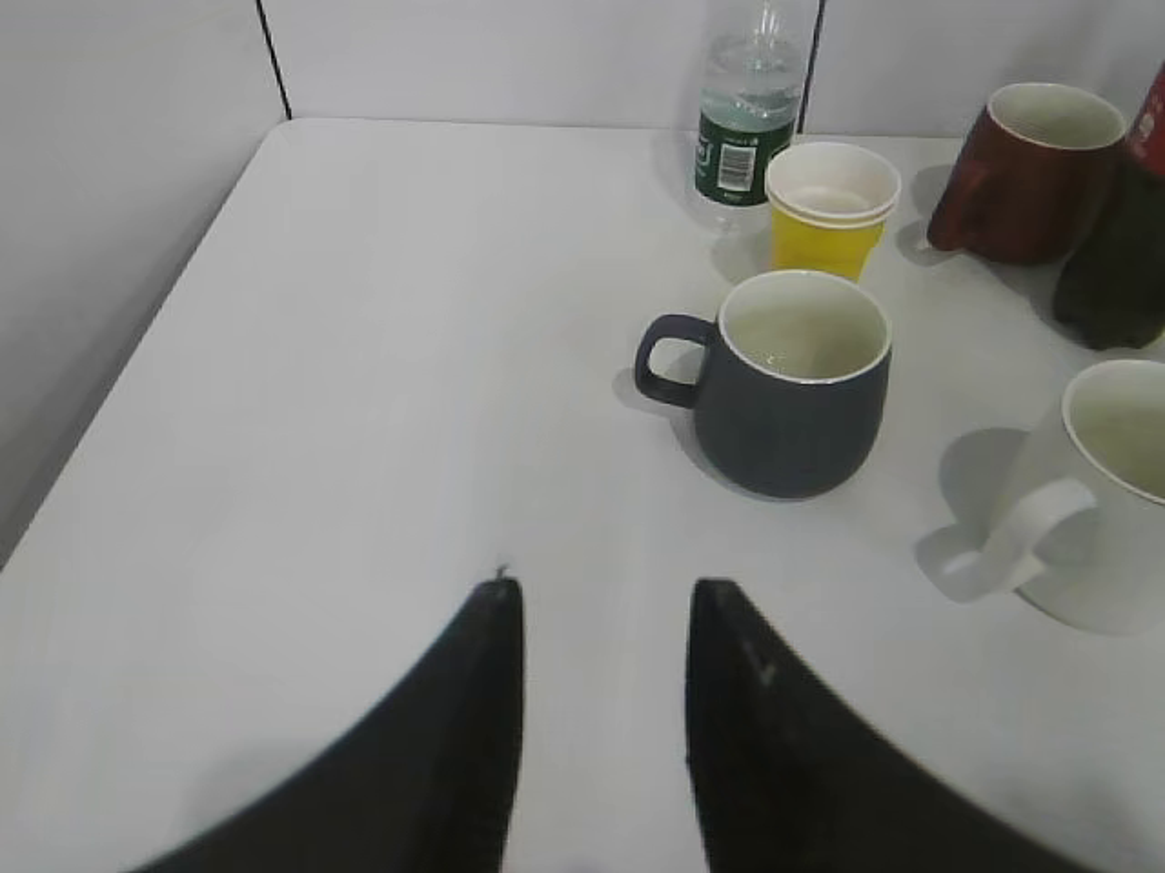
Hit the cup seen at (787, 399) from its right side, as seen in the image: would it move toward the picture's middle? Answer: yes
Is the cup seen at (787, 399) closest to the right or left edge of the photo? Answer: right
